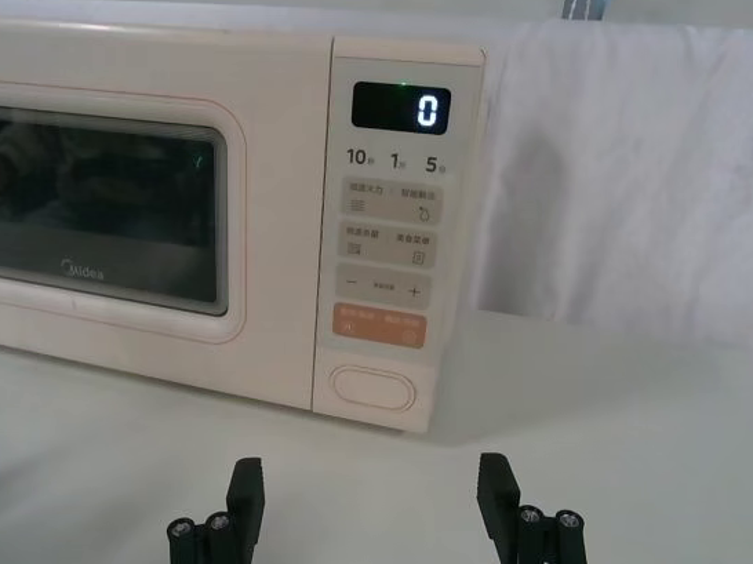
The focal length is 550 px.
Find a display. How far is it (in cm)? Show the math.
Position in the image: (403, 108)
Edge pixels: (353, 102), (448, 112)
Span in the image = √((448 − 353)² + (112 − 102)²) = 96 px
Real span ≈ 5.2 cm
Distance = focal length × real span / span in the image = 550 × 5.2 / 96 = 29.8 cm
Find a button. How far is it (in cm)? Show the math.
Position in the image: (388, 390)
Edge pixels: (329, 379), (413, 395)
Span in the image = √((413 − 329)² + (395 − 379)²) = 86 px
Real span ≈ 5.7 cm
Distance = focal length × real span / span in the image = 550 × 5.7 / 86 = 36.5 cm
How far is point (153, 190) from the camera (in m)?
0.354
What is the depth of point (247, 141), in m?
0.321
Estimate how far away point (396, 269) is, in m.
0.327
